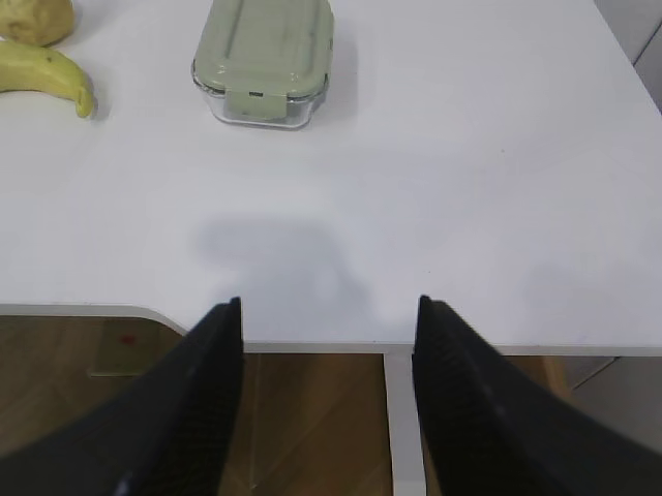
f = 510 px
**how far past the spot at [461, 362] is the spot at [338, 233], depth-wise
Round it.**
roughly 11 inches

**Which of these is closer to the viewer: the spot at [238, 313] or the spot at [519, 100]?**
the spot at [238, 313]

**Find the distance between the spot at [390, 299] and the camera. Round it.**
roughly 14 inches

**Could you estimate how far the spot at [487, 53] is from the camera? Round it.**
roughly 20 inches

